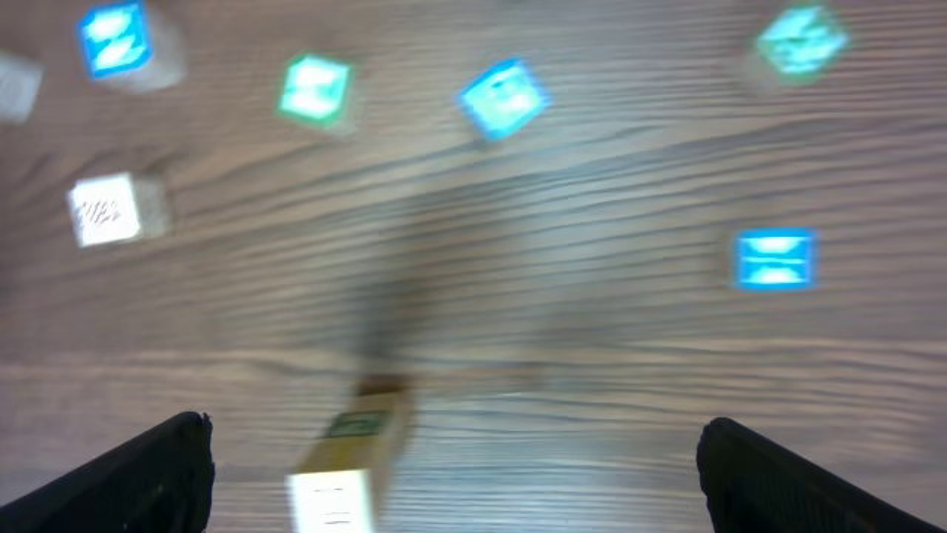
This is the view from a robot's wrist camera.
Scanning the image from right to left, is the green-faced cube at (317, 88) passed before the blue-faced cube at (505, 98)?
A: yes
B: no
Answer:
B
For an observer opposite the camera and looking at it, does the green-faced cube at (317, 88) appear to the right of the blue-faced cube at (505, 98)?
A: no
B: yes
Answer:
B
